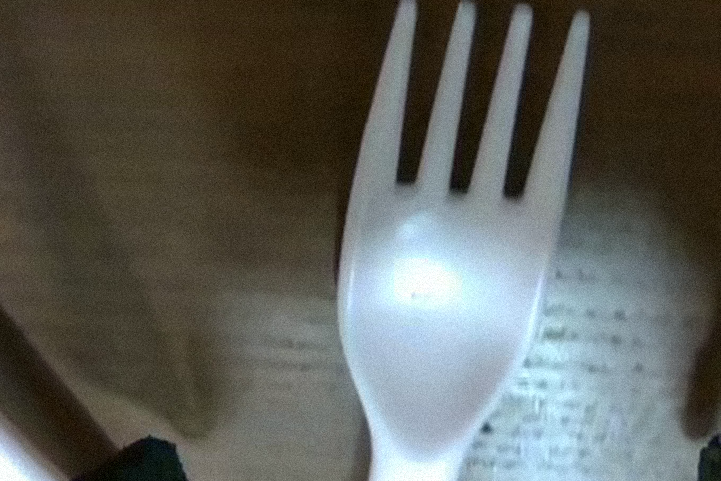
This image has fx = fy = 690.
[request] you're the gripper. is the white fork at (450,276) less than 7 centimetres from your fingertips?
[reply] Yep
